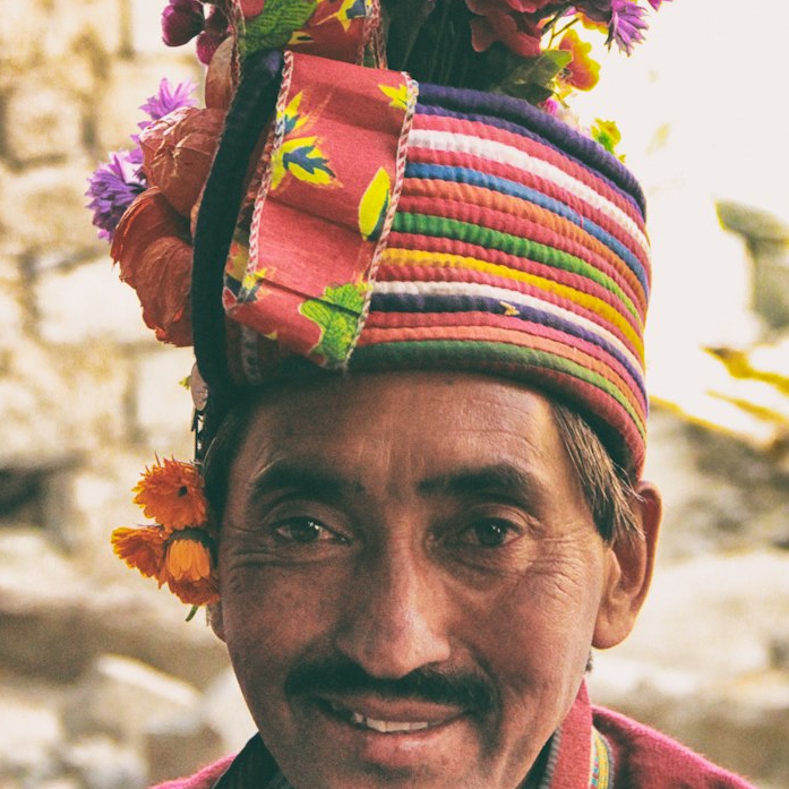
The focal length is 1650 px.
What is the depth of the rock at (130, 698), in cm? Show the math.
Edges: (68, 693), (198, 708)
Real size ≈ 35.2 cm
Size in pixels = √((198 − 68)² + (708 − 693)²) = 131 px
Distance from the camera = focal length × real size ÷ size in pixels = 1650 × 35.2 ÷ 131 = 443.4 cm
